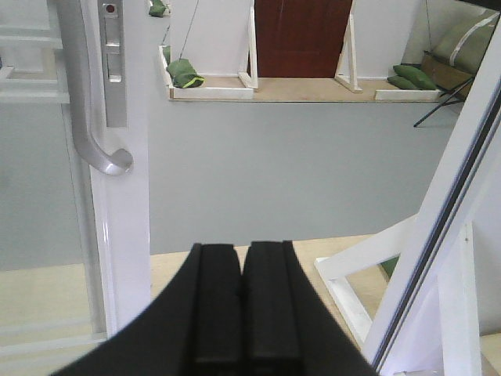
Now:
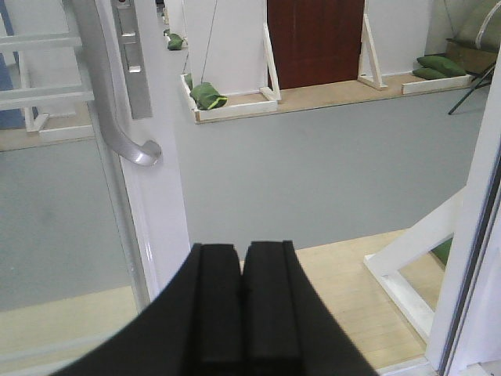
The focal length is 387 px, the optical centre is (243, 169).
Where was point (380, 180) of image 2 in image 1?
[341, 184]
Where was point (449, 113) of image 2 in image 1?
[415, 126]
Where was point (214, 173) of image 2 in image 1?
[181, 156]
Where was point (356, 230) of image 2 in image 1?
[312, 231]
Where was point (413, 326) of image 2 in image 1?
[351, 330]
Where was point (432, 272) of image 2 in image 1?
[376, 281]
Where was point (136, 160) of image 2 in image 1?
[105, 169]
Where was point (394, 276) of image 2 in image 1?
[340, 281]
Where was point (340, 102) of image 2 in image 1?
[314, 99]
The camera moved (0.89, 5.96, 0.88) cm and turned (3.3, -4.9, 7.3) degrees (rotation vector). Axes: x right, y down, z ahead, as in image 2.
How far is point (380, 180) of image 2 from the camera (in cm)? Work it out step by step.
Same point in image 1: (341, 184)
Lens distortion: small
Corrected for the turn = (341, 184) rotated by (-3.3, 4.9, -7.3) degrees = (380, 192)
Shift in y = 192 - 180 = 12 px
Pixels from centre = 192 - 169 = 23 px
Depth = (focal length * move down - pixels from centre * move ahead) / shift = (387 * 5.96 - 23 * 0.88) / 12 = (2306.52 - 20.24) / 12 = 2286.28 / 12 = 190.5 cm
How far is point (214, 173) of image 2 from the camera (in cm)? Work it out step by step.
Same point in image 1: (181, 156)
Lens distortion: small
Corrected for the turn = (181, 156) rotated by (-3.3, 4.9, -7.3) degrees = (215, 184)
Shift in y = 184 - 173 = 11 px
Pixels from centre = 184 - 169 = 15 px
Depth = (focal length * move down - pixels from centre * move ahead) / shift = (387 * 5.96 - 15 * 0.88) / 11 = (2306.52 - 13.2) / 11 = 2293.32 / 11 = 208.5 cm
